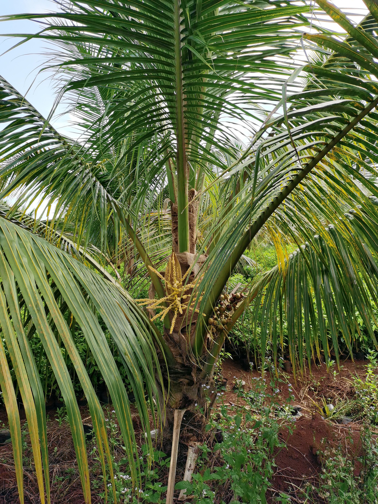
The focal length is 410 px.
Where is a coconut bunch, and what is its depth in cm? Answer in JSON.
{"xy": [224, 313], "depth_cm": 259.4}
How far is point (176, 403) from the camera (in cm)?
263.7
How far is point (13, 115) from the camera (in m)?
2.274
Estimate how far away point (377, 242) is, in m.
1.929
